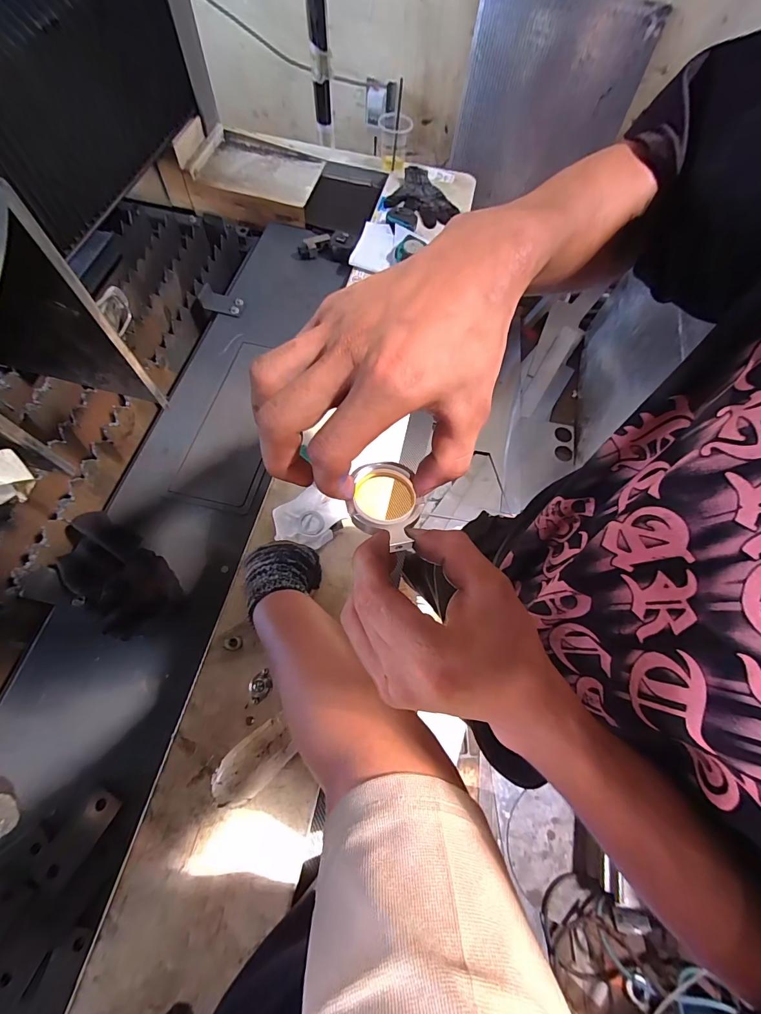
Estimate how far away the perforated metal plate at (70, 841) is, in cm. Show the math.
Edges: (112, 794), (38, 887)
Physical size ≈ 14.6 cm
Size in the image = √((112 − 38)² + (887 − 794)²) = 119 px
Focal length ≈ 380 px
Depth = focal length × physical size / size in the image = 380 × 14.6 / 119 = 46.6 cm
